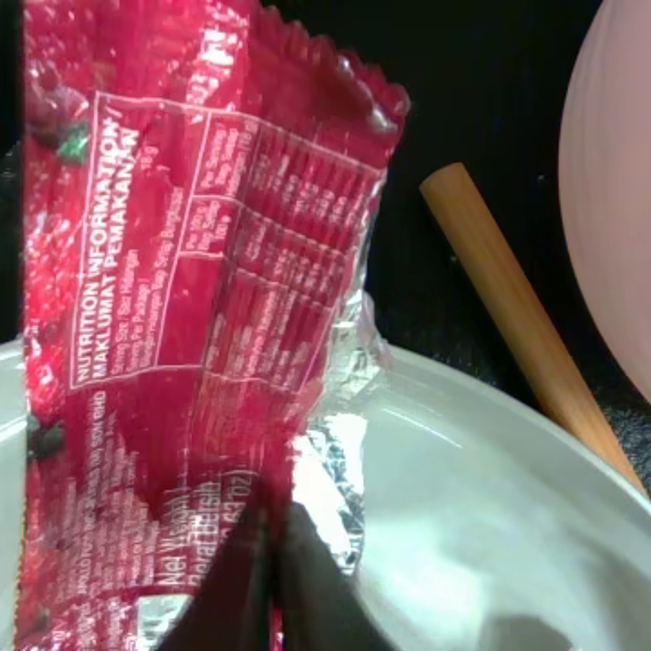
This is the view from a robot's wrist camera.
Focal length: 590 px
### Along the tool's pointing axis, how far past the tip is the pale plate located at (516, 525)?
0.7cm

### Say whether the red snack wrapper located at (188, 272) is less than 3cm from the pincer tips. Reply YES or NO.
NO

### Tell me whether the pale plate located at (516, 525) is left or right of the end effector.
right

